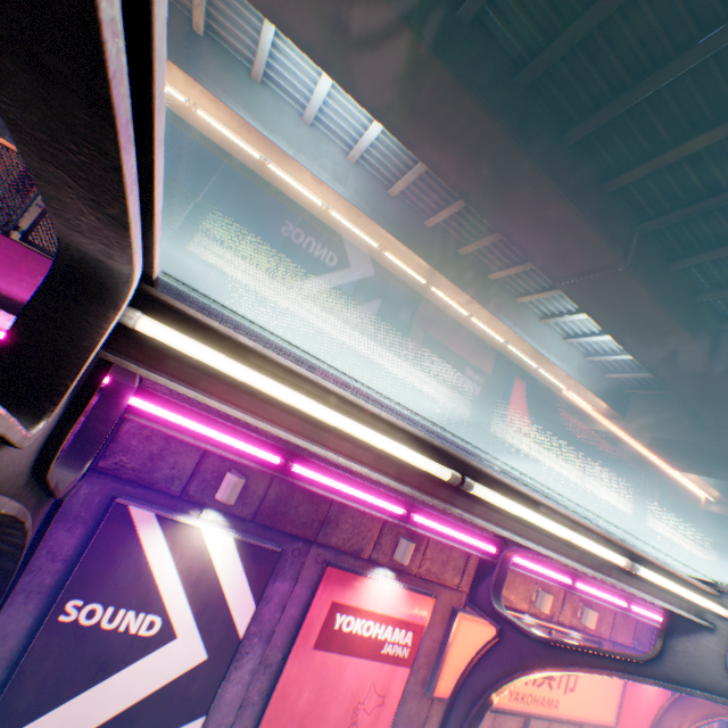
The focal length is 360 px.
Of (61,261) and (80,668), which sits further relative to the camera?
(80,668)

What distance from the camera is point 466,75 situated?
7430 millimetres

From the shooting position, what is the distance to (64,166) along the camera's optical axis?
0.96 metres

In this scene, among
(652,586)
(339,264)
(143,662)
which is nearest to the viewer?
(652,586)

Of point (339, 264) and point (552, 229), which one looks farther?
point (339, 264)

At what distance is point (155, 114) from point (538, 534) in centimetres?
383

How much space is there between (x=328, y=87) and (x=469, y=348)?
29.1m

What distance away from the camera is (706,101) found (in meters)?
7.36

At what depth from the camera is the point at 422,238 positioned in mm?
13492

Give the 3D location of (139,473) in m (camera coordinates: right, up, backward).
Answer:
(-3.27, -1.60, -5.30)

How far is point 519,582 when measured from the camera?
28.4 ft

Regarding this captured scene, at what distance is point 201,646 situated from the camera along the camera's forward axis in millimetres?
5500

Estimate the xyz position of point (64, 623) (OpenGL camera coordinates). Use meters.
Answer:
(-3.94, -3.41, -4.78)

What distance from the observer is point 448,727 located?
20.7 ft

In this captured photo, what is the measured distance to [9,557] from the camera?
3053mm

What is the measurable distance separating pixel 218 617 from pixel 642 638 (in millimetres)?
12546

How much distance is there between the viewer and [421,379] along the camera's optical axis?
1287 inches

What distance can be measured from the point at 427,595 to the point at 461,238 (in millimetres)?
11689

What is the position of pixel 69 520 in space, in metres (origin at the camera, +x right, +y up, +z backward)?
(-3.99, -2.12, -4.95)

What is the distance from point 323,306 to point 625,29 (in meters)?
23.4

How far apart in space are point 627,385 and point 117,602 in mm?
22042

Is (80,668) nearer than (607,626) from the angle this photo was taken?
Yes

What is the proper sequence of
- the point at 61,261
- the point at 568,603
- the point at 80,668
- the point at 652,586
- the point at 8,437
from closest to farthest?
the point at 8,437
the point at 61,261
the point at 652,586
the point at 80,668
the point at 568,603
